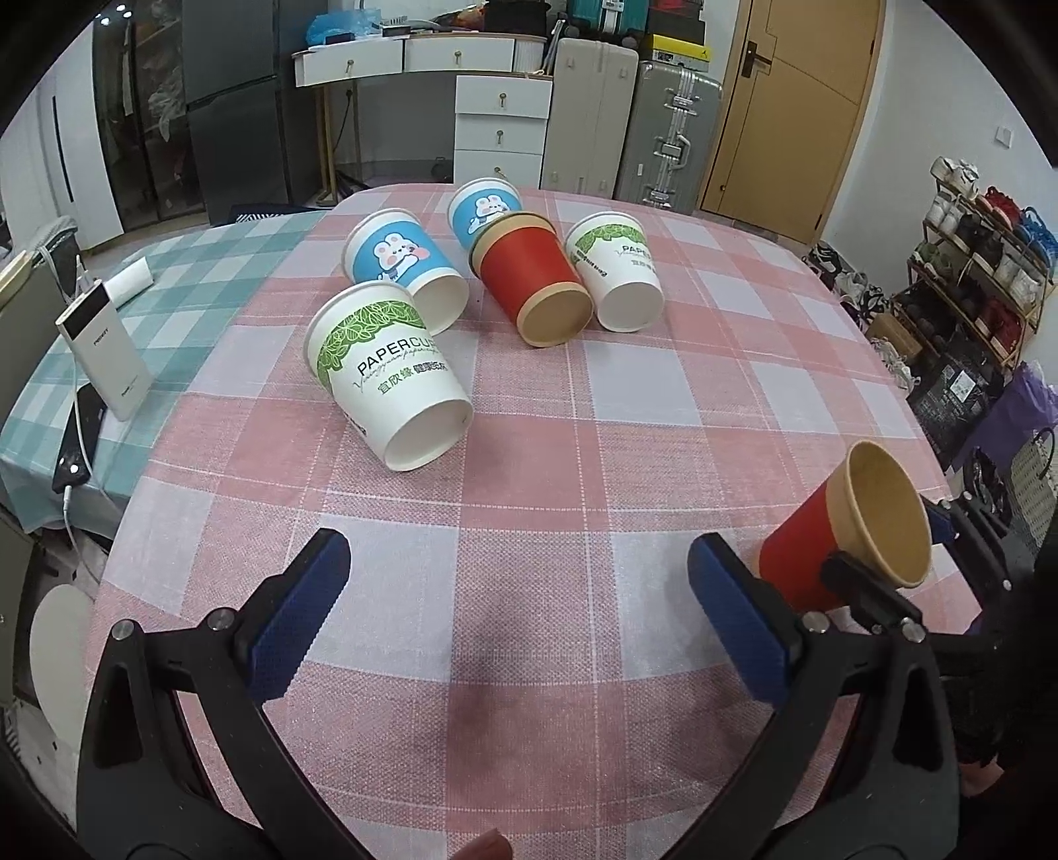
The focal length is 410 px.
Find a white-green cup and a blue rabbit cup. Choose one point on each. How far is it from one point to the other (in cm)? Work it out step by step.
White-green cup: at (391, 378), depth ≈ 20.5 cm
Blue rabbit cup: at (404, 272), depth ≈ 28.0 cm
Offset in the image plane ≈ 8.9 cm
Depth offset = 28.0 − 20.5 = 7.5 cm
Straight-line distance = √(offset in the image plane² + depth offset²) = √(8.9² + 7.5²) = 11.6 cm
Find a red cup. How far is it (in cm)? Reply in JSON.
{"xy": [536, 285], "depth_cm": 28.6}
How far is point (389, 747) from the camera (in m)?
0.142
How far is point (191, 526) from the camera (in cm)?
19.7
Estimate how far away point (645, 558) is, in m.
0.220
